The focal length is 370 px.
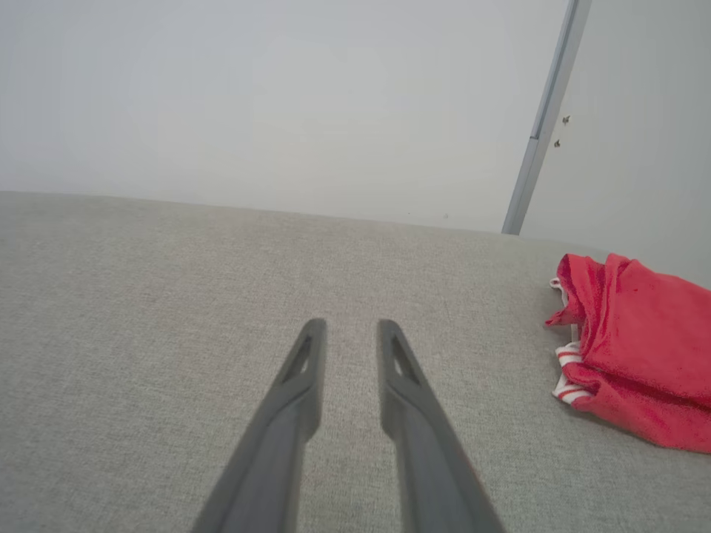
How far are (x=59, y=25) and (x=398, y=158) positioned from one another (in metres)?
0.57

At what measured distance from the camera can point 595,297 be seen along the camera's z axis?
274 mm

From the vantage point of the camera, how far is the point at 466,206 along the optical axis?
0.64 meters

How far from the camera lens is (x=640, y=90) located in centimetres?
57.8

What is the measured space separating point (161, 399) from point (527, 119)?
601 mm

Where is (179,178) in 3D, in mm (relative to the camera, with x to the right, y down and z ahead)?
(-313, -156, 641)

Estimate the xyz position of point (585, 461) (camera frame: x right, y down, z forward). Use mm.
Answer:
(126, 107, 200)

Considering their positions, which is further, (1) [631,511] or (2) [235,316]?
(2) [235,316]

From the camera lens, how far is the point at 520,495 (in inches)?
7.23

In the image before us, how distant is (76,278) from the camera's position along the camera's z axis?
0.996ft

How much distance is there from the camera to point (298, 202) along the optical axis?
650 mm

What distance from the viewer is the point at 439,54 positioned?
20.79 inches

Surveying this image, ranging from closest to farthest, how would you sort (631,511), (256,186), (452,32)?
1. (631,511)
2. (452,32)
3. (256,186)

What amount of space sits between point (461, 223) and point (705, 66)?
441mm

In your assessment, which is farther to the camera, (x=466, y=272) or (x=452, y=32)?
(x=452, y=32)

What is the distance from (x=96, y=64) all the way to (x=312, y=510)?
700 mm

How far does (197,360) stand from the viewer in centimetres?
23.8

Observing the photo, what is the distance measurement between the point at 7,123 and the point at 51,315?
1.937 feet

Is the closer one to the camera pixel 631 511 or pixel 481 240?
pixel 631 511

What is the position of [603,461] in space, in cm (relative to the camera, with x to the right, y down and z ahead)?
(13.6, 10.7, 20.0)

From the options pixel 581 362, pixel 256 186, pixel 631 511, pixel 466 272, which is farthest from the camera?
pixel 256 186

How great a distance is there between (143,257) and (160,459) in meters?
0.21

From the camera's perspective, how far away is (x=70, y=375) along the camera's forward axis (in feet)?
0.73
